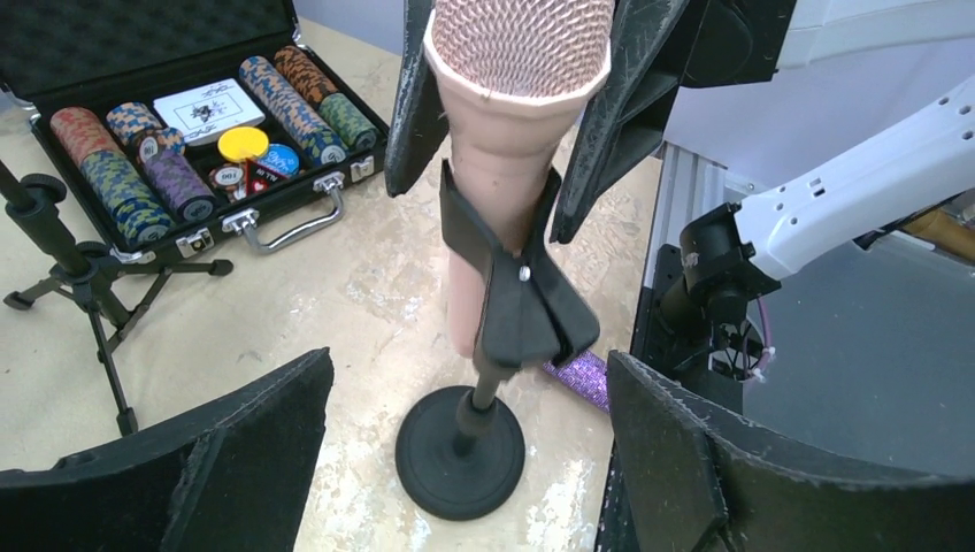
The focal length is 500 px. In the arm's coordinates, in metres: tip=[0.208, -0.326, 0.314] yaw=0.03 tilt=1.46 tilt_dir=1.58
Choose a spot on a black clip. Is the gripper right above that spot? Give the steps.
Black clip: pixel (539, 324)
Spot straight below the gripper: (411, 527)
Gap right in the image ≈ 0.022 m
Gap up in the image ≈ 0.014 m
Image right, in the arm's axes = (cos(yaw), sin(yaw)) = (cos(0.03), sin(0.03)) = (1.000, 0.030)
Image up, in the arm's axes = (-sin(yaw), cos(yaw)) = (-0.030, 1.000)
Move = gap right × image right + gap up × image up = 0.022 × (1.000, 0.030) + 0.014 × (-0.030, 1.000) = (0.022, 0.015) m
New position = tip + move = (0.208, -0.326) + (0.022, 0.015) = (0.230, -0.311) m
Length of the move = √(0.022² + 0.015²) = 0.027 m
Lined up (within 0.02 m)? 0.027 ≥ 0.02, so no
